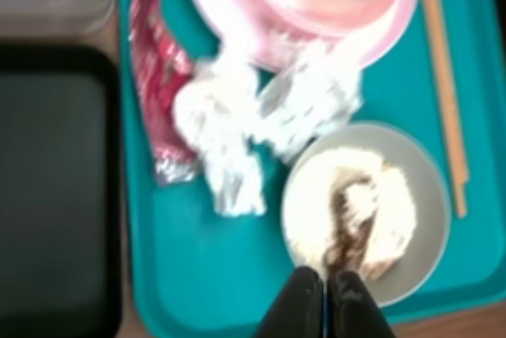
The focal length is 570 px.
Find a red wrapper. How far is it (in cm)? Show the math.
Location: (160, 60)
Edge pixels: (137, 88), (190, 77)
Size in the image = √((190 - 137)² + (88 - 77)²) = 54 px
Real size ≈ 3.4 cm
Distance from the camera = focal length × real size / size in the image = 570 × 3.4 / 54 = 35.9 cm
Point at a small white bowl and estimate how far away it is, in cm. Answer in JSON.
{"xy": [372, 136], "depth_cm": 40.3}
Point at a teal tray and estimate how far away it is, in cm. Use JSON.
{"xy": [211, 260], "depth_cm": 37.9}
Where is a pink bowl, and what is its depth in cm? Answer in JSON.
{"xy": [319, 11], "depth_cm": 41.8}
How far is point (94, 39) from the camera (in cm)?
38.8
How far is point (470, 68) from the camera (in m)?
0.482
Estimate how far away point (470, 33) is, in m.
0.490
